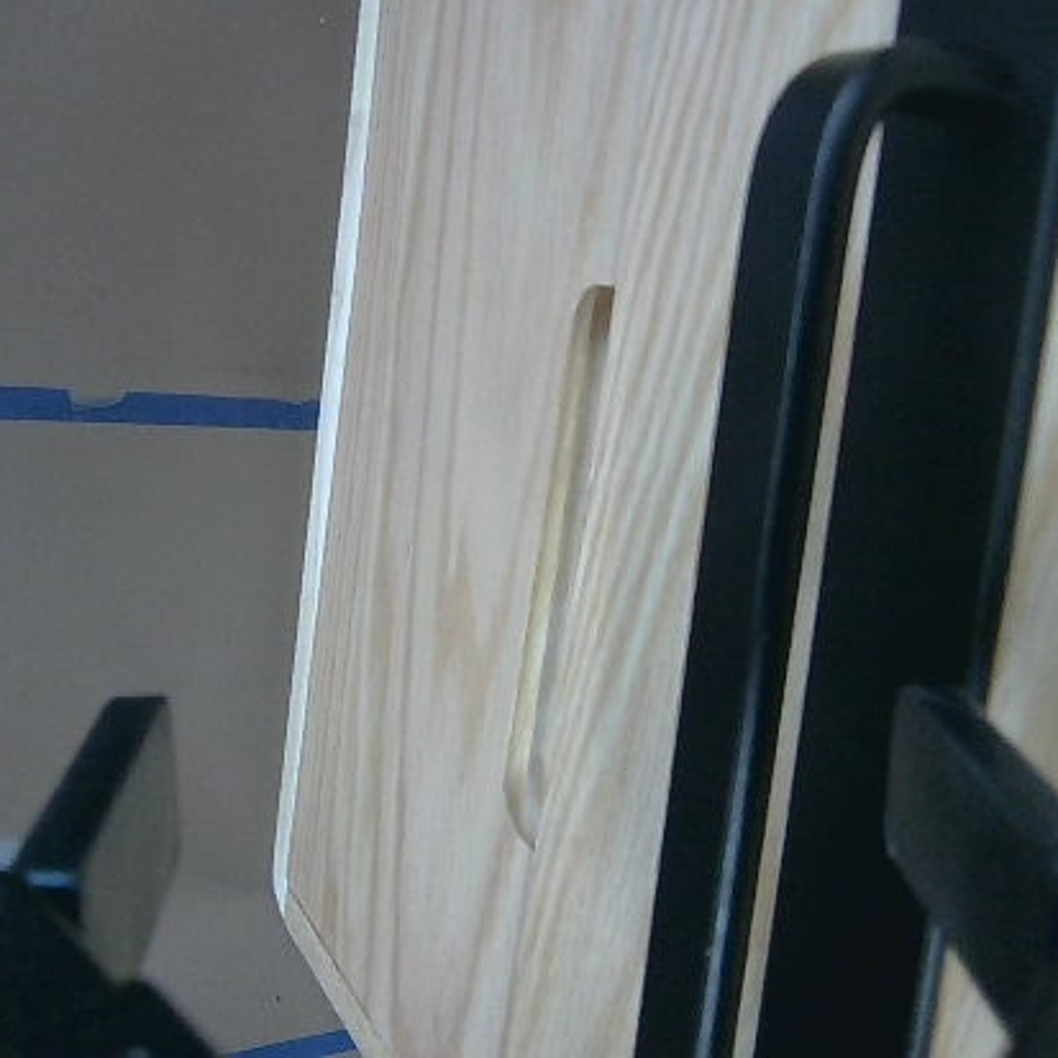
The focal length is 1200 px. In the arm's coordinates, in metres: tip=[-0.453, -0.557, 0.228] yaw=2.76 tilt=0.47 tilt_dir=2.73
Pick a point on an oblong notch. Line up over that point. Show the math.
Oblong notch: at (552, 572)
Spot straight below the gripper: (149, 419)
Error right in the image ≈ 0.055 m
Error up in the image ≈ -0.013 m
Image right, in the arm's axes = (cos(yaw), sin(yaw)) = (cos(2.76), sin(2.76)) = (-0.928, 0.372)
Image up, in the arm's axes = (-sin(yaw), cos(yaw)) = (-0.372, -0.928)
Move = error right × image right + error up × image up = 0.055 × (-0.928, 0.372) + (-0.013) × (-0.372, -0.928) = (-0.046, 0.033) m
Target = tip + move = (-0.453, -0.557) + (-0.046, 0.033) = (-0.499, -0.524) m
Distance to move = √((-0.046)² + 0.033²) = 0.057 m
Already lined up (within 0.02 m)? 0.057 ≥ 0.02, so no
